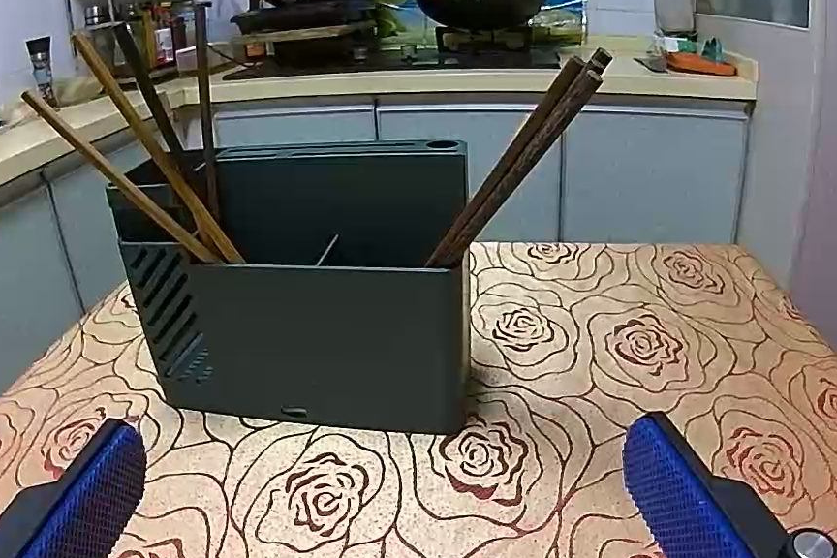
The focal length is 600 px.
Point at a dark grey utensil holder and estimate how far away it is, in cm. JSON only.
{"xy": [332, 325], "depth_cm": 33.1}
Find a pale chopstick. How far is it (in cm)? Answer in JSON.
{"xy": [90, 154], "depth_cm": 29.0}
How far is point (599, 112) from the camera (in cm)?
105.0
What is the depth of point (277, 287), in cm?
32.7
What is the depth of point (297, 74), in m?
1.201
